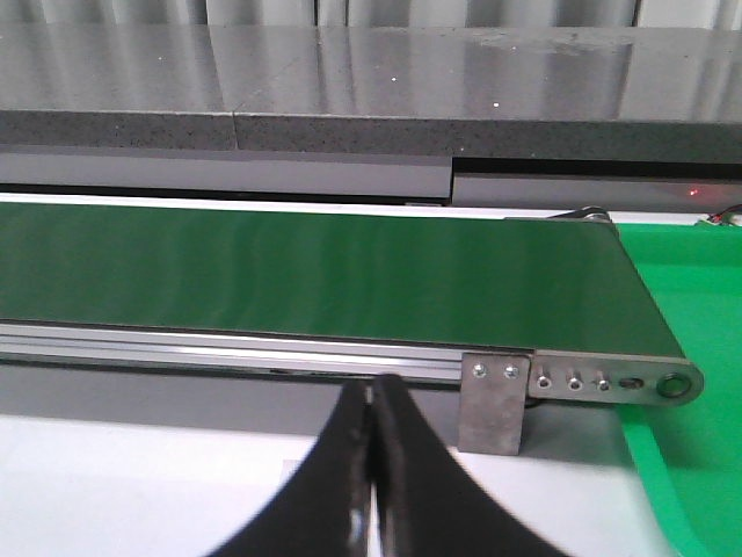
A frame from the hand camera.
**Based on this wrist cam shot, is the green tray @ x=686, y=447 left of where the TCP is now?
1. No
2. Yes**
1

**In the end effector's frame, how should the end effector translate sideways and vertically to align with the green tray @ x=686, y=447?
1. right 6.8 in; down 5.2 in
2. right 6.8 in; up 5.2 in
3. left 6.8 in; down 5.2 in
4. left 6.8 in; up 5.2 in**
1

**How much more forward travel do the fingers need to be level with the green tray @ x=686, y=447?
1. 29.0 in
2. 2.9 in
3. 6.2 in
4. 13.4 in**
3

